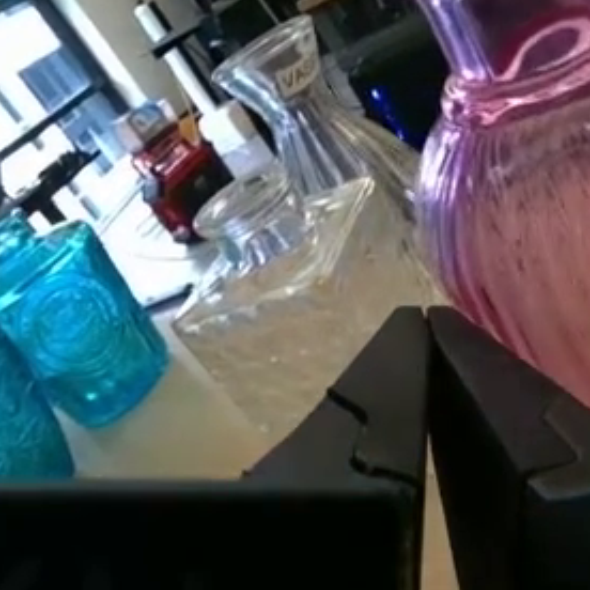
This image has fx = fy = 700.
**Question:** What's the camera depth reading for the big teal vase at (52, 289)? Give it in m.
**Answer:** 0.290 m

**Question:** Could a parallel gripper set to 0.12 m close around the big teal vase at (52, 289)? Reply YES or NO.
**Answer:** YES

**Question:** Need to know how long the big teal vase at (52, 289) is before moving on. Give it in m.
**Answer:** 0.101 m

